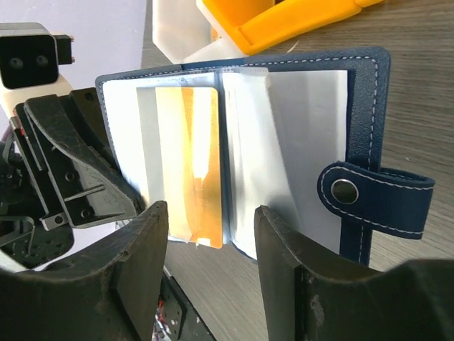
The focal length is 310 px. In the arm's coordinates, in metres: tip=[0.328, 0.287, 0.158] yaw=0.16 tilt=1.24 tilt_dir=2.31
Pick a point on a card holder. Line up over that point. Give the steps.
Card holder: at (389, 208)
Spot straight below the gripper: (216, 207)
Gap right in the picture ≈ 0.074 m
Gap up in the picture ≈ 0.004 m
Picture right, in the arm's axes = (cos(yaw), sin(yaw)) = (cos(0.16), sin(0.16)) = (0.987, 0.159)
Picture up, in the arm's axes = (-sin(yaw), cos(yaw)) = (-0.159, 0.987)
Move = gap right × picture right + gap up × picture up = 0.074 × (0.987, 0.159) + 0.004 × (-0.159, 0.987) = (0.072, 0.016) m
New position = tip + move = (0.328, 0.287) + (0.072, 0.016) = (0.400, 0.303) m
Length of the move = √(0.072² + 0.016²) = 0.074 m
Already lined up (within 0.02 m)? 0.074 ≥ 0.02, so no
